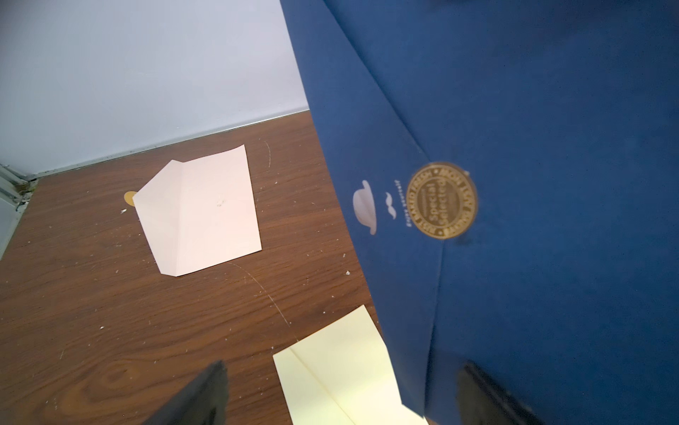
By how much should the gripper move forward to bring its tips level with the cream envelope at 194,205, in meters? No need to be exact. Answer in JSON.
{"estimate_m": 0.28}
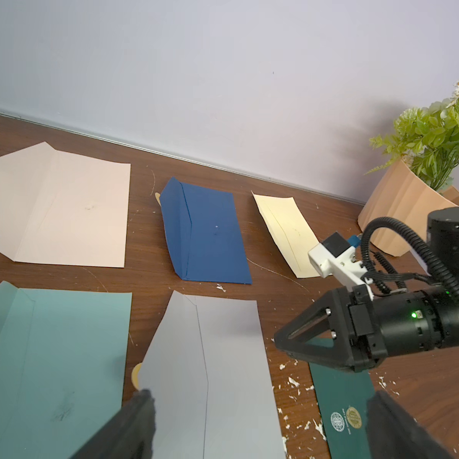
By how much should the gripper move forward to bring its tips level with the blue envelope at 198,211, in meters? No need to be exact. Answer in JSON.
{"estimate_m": 0.38}
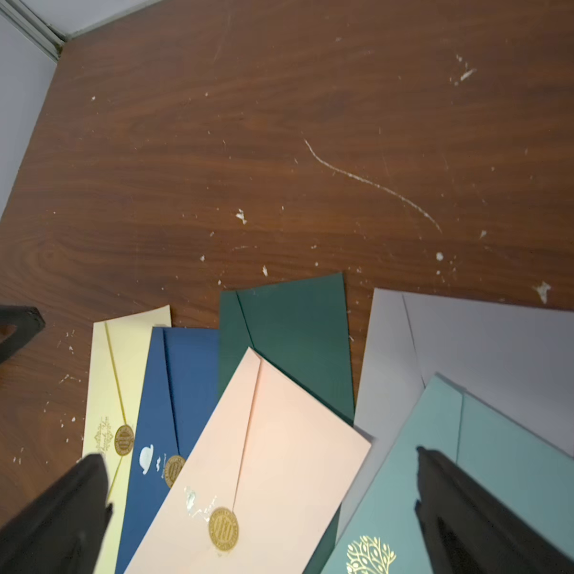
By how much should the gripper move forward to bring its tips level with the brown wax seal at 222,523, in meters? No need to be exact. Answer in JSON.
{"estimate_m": 0.08}
